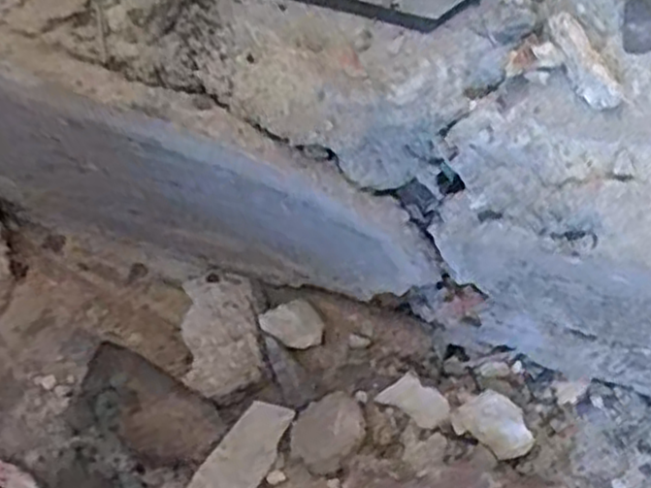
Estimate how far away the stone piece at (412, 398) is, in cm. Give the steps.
Endpoints: (388, 386), (449, 422)
Actual size ≈ 3.4 cm
Apparent size = √((449 − 388)² + (422 − 386)²) = 71 px
Focal length ≈ 760 px
Distance = focal length × actual size / apparent size = 760 × 3.4 / 71 = 36.4 cm
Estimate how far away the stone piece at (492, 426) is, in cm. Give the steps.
Endpoints: (461, 404), (532, 448)
Actual size ≈ 3.9 cm
Apparent size = √((532 − 461)² + (448 − 404)²) = 84 px
Distance = focal length × actual size / apparent size = 760 × 3.9 / 84 = 35.3 cm
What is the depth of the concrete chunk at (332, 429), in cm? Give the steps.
Endpoints: (355, 398), (297, 460)
Actual size ≈ 4.0 cm
Apparent size = √((355 − 297)² + (460 − 398)²) = 85 px
Distance = focal length × actual size / apparent size = 760 × 4.0 / 85 = 35.8 cm
